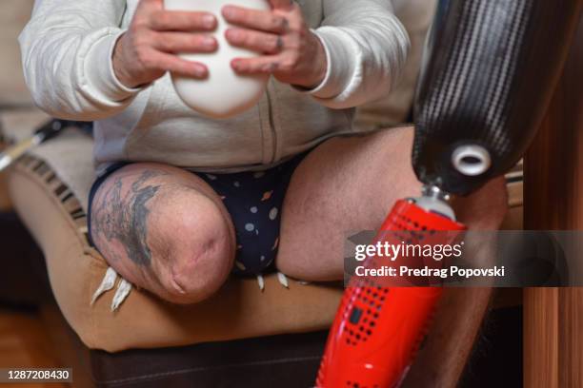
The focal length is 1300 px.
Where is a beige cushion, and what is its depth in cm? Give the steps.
Location: (143, 307)
Edges: (11, 196), (323, 327)
Apparent size = √((323 − 11)² + (327 − 196)²) = 338 px
Actual size ≈ 53.6 cm
Depth = focal length × actual size ÷ apparent size = 1300 × 53.6 ÷ 338 = 206.2 cm
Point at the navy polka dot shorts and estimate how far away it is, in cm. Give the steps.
Location: (244, 210)
Edges: (95, 182), (280, 218)
Apparent size = √((280 − 95)² + (218 − 182)²) = 188 px
Actual size ≈ 29.7 cm
Depth = focal length × actual size ÷ apparent size = 1300 × 29.7 ÷ 188 = 205.4 cm
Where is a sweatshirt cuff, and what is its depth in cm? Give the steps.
Location: (106, 71)
Edges: (99, 39), (111, 102)
Apparent size = √((111 − 99)² + (102 − 39)²) = 64 px
Actual size ≈ 8.9 cm
Depth = focal length × actual size ÷ apparent size = 1300 × 8.9 ÷ 64 = 180.8 cm
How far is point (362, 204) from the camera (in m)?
1.944
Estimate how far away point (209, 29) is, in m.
1.664
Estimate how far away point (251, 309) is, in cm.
204.7
